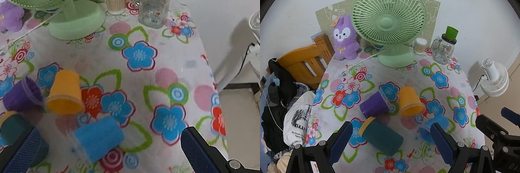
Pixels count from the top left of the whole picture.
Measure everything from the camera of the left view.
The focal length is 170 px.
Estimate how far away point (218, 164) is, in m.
0.06
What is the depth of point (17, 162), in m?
0.07
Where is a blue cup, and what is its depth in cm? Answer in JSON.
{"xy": [98, 137], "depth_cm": 25.4}
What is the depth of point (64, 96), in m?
0.29
